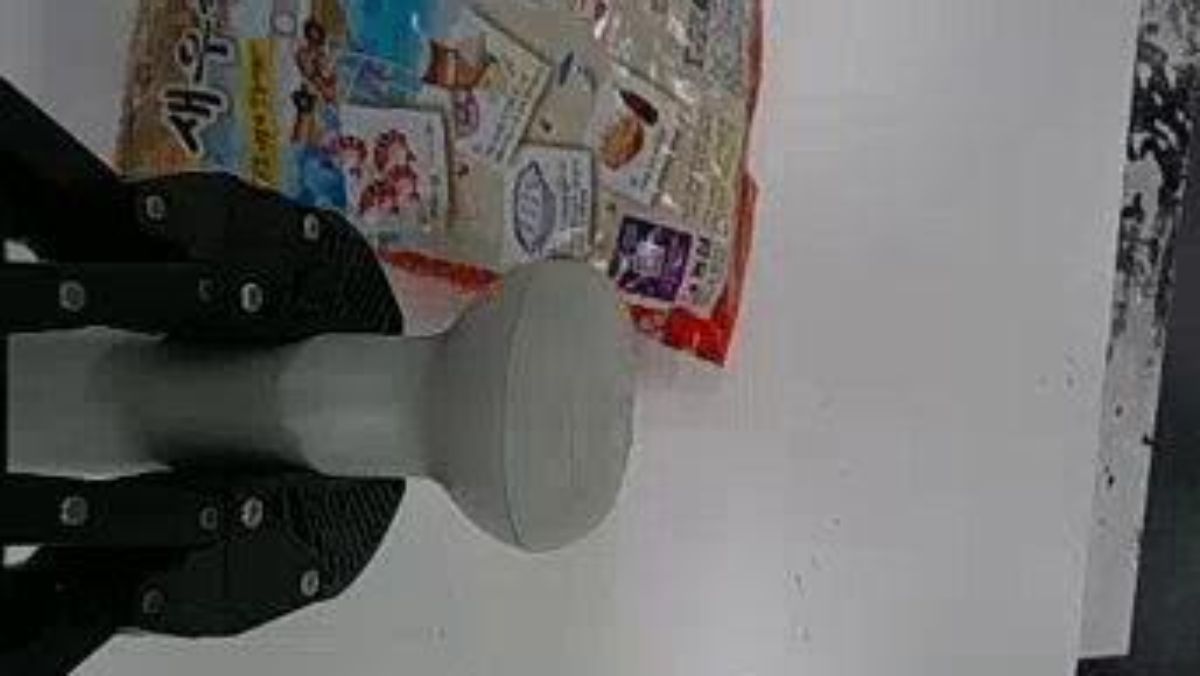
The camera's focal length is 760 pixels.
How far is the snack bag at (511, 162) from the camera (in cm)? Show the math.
Actual size ≈ 20.3 cm
Edges: (121, 144), (746, 173)
Size in pixels = √((746 - 121)² + (173 - 144)²) = 626 px
Distance = focal length · actual size / size in pixels = 760 · 20.3 / 626 = 24.6 cm
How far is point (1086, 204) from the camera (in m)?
0.448
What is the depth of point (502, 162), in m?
0.243
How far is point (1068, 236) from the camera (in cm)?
44.3
